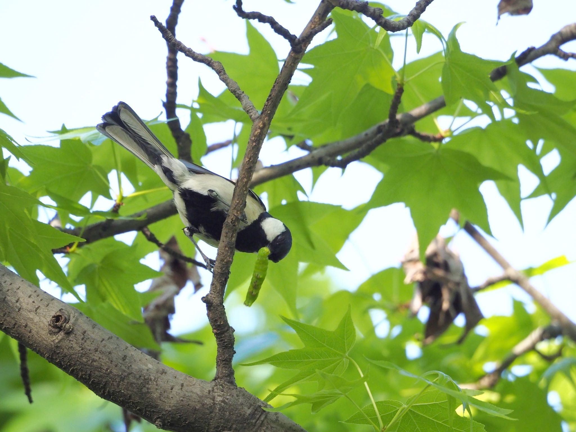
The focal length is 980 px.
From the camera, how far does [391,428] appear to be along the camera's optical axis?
3154 mm

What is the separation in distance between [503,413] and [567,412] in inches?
197

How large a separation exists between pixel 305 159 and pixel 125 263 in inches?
46.4

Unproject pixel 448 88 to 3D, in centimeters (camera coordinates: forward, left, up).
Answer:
(439, -72, 57)

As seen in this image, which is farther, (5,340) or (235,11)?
(5,340)

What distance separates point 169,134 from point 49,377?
5.15m

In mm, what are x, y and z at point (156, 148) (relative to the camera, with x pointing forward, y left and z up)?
(5191, 695, 355)

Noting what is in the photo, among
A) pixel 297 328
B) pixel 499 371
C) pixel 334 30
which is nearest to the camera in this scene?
pixel 297 328

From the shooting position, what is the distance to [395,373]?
7316 millimetres

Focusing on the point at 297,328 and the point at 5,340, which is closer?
the point at 297,328

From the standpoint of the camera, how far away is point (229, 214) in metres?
3.35

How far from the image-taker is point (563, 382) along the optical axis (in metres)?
7.97

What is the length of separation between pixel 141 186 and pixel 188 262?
0.67 meters

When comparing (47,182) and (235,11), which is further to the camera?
(47,182)

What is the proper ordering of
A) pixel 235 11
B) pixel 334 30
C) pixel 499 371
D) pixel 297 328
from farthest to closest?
pixel 499 371 > pixel 334 30 > pixel 235 11 > pixel 297 328

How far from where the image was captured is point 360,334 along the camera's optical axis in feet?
25.3

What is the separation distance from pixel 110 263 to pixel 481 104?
1.87m

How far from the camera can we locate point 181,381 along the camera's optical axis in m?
3.08

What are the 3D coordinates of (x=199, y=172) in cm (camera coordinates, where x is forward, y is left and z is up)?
(552, 50, 24)

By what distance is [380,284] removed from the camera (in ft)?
24.8

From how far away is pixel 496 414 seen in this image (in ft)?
8.62

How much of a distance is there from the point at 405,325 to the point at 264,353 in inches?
43.5

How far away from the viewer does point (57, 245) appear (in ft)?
12.2
